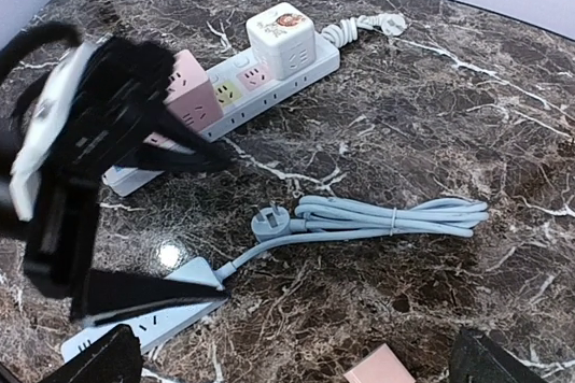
**Splitting the image with a vertical line between the white power strip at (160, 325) and the plug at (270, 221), is the plug in the right or left part?**
right

**If a pointer landed on the white power strip when it was meant for the plug, which direction would correct it, left or right?**
right

**Scanning this photo from top to bottom, which do you reach first, the plug or the white power strip?**
the plug

